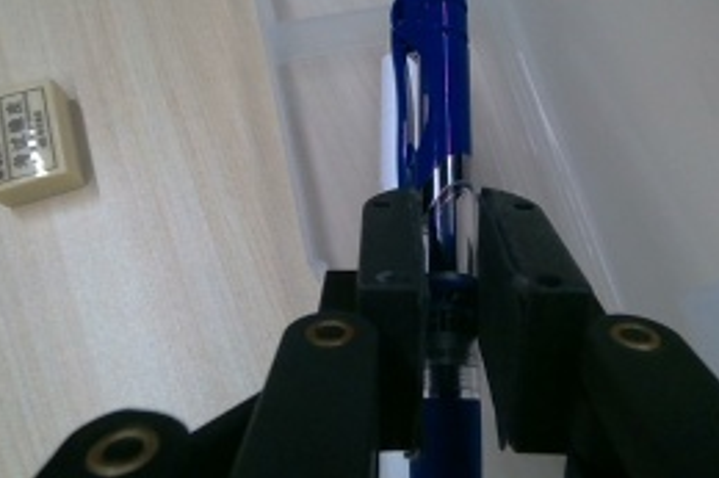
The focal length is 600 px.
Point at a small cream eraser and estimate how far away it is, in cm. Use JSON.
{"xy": [31, 142], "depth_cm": 16.9}
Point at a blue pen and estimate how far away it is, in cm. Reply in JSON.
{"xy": [430, 9], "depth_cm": 10.3}
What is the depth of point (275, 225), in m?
0.178
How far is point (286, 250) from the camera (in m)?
0.176
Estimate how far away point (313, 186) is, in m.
0.183
